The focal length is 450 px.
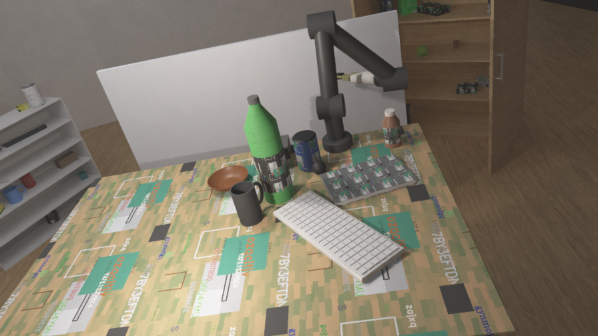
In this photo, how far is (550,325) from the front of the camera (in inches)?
61.14

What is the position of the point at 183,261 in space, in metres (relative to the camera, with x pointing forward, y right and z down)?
(1.151, -0.291, 0.237)

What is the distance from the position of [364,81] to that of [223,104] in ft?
1.979

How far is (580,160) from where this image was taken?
2.276 metres

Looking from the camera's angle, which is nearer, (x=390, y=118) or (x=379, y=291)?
(x=379, y=291)

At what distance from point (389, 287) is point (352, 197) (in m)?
0.322

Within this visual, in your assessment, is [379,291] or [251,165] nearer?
[379,291]

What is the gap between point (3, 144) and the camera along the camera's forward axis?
8.187 feet

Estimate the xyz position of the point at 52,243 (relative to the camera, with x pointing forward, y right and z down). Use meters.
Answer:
(1.349, -0.731, 0.223)

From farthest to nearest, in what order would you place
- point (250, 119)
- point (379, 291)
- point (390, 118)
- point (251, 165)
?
point (251, 165)
point (390, 118)
point (250, 119)
point (379, 291)

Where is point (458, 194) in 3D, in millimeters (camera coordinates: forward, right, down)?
(2246, 789, 130)

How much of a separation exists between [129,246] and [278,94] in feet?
2.835

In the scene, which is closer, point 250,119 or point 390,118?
point 250,119

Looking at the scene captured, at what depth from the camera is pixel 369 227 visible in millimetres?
1095

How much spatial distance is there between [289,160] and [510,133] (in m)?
1.500

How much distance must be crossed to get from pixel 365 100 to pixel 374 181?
2.182ft

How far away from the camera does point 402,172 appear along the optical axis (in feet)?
4.143

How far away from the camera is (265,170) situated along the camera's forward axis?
4.010 feet

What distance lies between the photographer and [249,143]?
1198 mm

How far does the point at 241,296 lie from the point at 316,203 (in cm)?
33.3

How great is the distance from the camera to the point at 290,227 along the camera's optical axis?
1.168 metres

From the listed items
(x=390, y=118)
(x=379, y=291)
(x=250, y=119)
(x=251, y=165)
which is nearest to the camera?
(x=379, y=291)

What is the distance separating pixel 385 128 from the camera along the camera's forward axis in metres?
1.380
